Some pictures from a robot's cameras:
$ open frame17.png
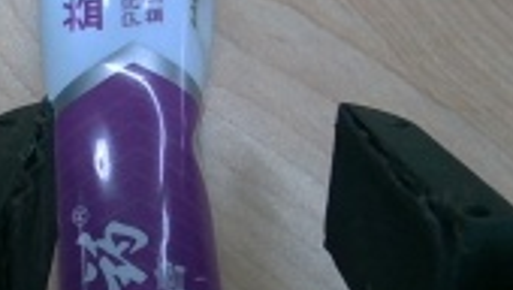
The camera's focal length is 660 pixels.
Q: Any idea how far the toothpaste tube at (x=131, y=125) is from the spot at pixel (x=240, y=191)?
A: 0.035 m
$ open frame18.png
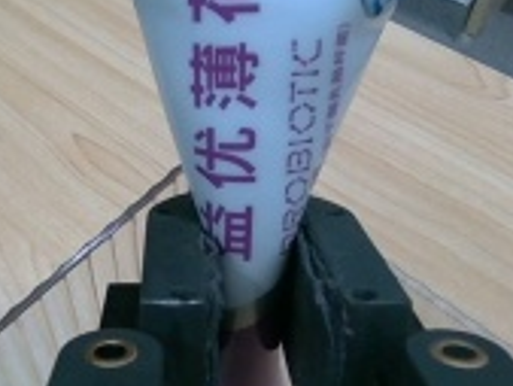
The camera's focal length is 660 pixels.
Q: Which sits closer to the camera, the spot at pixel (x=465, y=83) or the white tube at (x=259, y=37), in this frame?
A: the white tube at (x=259, y=37)
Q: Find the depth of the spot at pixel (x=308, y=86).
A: 0.074 m
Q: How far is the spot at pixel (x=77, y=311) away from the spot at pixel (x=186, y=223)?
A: 0.038 m
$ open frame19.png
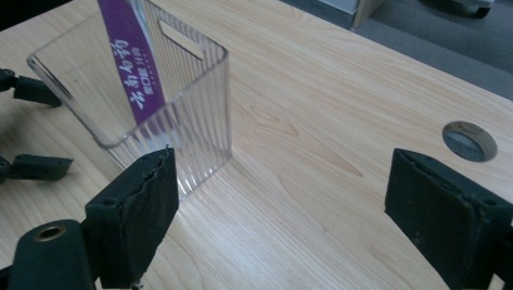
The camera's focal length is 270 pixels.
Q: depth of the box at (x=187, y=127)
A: 0.177 m
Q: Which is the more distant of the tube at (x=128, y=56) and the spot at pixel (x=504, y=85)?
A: the spot at pixel (x=504, y=85)
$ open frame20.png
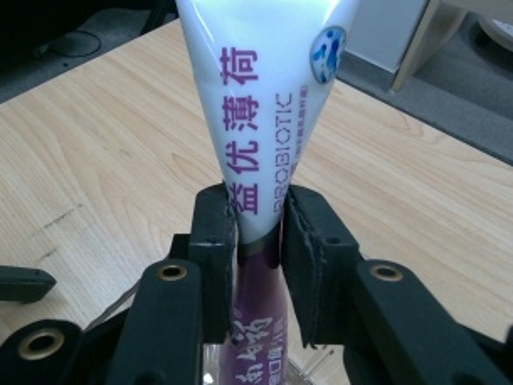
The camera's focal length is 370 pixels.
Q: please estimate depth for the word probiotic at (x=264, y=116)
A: 0.071 m
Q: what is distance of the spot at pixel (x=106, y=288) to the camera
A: 0.224 m
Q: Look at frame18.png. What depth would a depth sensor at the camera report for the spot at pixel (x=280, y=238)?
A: 0.086 m
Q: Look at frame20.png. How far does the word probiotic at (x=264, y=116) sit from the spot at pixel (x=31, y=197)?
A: 0.251 m
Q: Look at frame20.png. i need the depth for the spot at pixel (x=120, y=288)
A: 0.226 m
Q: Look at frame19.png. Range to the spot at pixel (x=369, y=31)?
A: 1.325 m
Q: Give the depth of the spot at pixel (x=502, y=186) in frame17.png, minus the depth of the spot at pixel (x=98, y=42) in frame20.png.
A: -1.294 m
